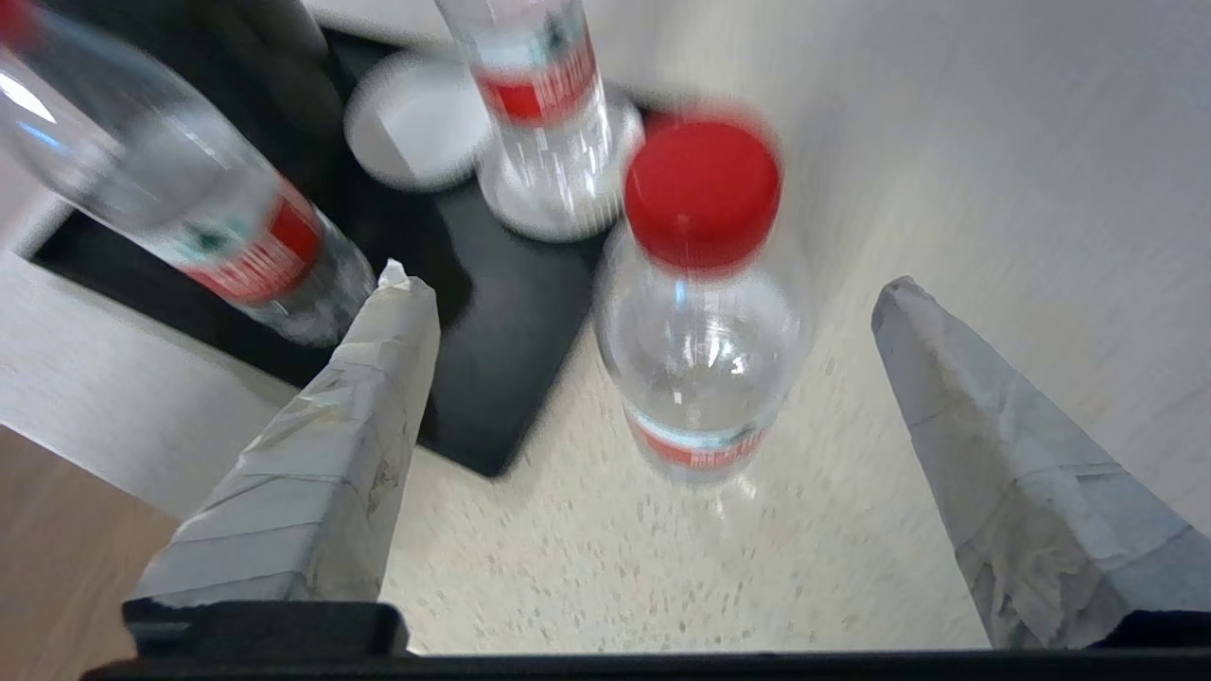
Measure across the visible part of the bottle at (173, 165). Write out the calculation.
Physical size ≈ 6.2 cm
Opposite edges: (125, 235), (213, 107)
Apparent size = sqrt((213 - 125)^2 + (235 - 107)^2) = 155 px
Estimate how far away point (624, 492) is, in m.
0.294
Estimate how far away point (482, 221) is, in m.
0.369
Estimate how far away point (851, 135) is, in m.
0.356
